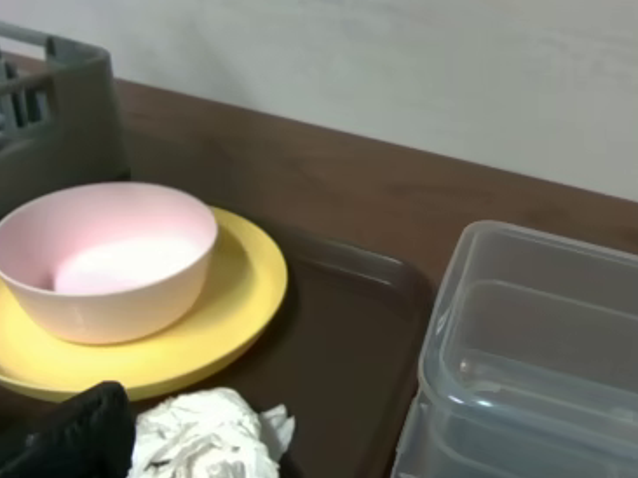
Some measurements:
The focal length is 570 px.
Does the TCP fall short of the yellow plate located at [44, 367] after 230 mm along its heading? no
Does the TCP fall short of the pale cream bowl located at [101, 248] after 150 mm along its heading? yes
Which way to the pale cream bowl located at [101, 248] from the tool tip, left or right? From what I can see, left.
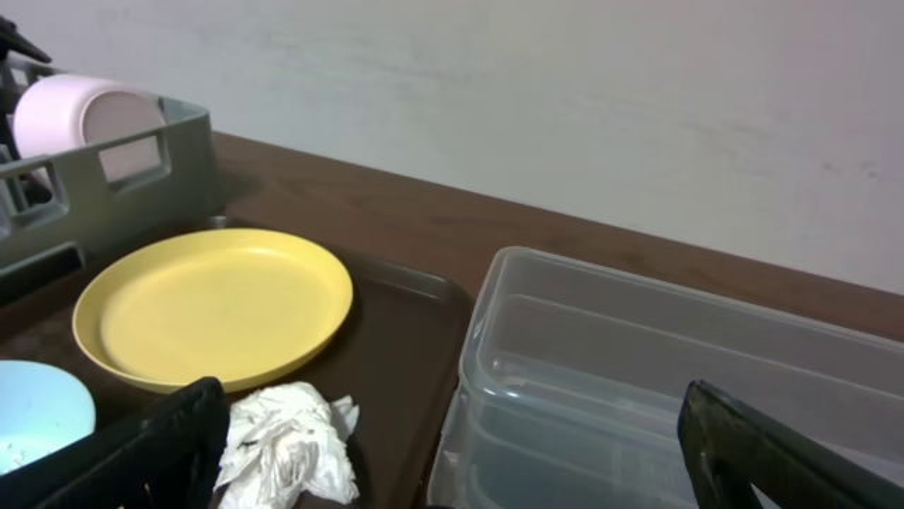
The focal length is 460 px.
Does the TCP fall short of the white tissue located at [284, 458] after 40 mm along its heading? yes
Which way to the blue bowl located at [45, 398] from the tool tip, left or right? From what I can see, left.
